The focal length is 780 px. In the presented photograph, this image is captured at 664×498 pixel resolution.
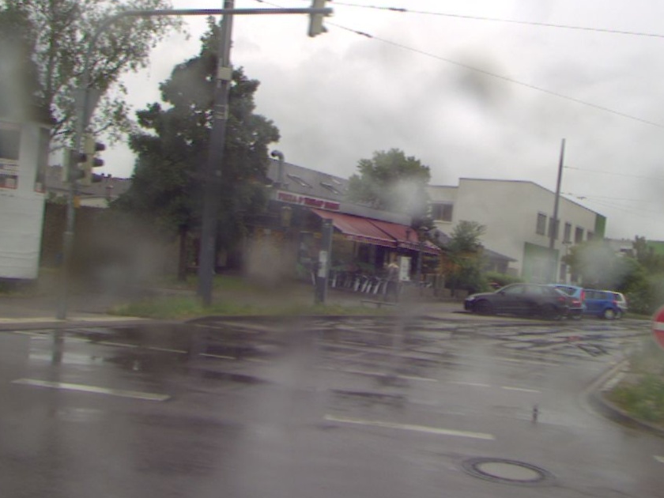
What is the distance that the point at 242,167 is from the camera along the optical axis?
26859 mm

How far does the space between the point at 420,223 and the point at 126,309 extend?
28490 mm

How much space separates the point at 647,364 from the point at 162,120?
56.8ft

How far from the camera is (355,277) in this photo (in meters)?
38.8

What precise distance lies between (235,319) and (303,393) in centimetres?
859

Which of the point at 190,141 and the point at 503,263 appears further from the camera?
the point at 503,263

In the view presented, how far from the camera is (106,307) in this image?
17.5m

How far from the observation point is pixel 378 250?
140 feet

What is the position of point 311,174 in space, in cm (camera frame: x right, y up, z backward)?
(-140, 506, -5523)

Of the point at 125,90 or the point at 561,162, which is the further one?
the point at 561,162

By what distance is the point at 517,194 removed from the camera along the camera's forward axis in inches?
2543

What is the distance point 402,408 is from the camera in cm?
806

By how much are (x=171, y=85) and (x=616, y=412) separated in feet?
67.6

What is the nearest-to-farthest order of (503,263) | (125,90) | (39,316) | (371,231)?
(39,316) < (125,90) < (371,231) < (503,263)

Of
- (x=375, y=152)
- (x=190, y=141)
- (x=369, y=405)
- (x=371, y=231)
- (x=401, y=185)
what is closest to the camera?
(x=369, y=405)

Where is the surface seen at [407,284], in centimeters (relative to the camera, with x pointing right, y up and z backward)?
(386, -173, -3949)

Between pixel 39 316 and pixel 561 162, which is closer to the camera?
pixel 39 316

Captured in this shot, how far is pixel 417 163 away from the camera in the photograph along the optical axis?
145 feet

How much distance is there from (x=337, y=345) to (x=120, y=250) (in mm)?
19106

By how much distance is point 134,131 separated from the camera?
24.6 m

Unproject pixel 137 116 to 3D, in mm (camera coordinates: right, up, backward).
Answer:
(-6746, 4409, -27415)

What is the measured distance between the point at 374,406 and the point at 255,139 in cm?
2153

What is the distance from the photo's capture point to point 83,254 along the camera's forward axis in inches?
1177
